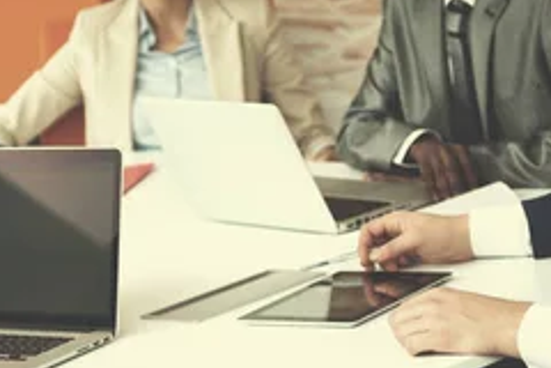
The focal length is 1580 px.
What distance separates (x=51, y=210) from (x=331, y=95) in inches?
111

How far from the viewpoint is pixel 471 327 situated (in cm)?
179

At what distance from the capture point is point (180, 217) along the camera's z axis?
2683 millimetres

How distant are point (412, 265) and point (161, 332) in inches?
16.7

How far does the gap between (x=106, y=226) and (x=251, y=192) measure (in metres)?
0.61

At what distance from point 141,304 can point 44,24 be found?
174 centimetres

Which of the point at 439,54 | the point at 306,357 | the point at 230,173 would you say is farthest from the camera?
the point at 439,54

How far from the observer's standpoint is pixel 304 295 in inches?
82.3

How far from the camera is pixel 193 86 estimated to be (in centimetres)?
354

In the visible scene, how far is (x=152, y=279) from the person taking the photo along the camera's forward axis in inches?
88.8

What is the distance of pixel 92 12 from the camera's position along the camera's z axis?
3525 millimetres

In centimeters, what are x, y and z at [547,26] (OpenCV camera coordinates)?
(50, -29, 294)

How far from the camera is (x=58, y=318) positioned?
1.94m

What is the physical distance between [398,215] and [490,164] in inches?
24.8

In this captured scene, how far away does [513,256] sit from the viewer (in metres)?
2.25

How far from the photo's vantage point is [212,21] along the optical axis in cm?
351

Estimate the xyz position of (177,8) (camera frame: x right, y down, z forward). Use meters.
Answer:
(-0.22, -0.40, 3.55)

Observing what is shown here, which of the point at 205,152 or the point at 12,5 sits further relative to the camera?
the point at 12,5

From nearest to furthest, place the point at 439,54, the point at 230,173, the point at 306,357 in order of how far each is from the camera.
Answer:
the point at 306,357 < the point at 230,173 < the point at 439,54

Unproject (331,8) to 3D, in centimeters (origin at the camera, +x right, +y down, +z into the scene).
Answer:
(16, -52, 465)

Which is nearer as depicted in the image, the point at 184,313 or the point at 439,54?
the point at 184,313

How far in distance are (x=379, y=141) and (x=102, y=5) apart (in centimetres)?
96
